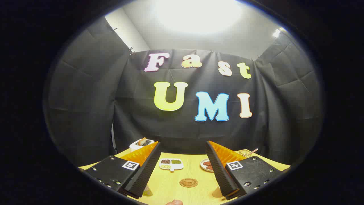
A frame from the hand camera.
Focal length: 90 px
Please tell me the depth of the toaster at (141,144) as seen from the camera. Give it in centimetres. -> 48.6 cm
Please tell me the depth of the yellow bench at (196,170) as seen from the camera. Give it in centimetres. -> 41.2 cm
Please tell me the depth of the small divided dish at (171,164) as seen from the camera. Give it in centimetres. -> 47.0 cm
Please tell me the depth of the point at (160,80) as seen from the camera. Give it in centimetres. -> 81.3 cm
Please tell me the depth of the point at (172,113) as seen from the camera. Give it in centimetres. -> 76.3 cm
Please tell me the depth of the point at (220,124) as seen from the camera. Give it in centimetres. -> 75.0 cm
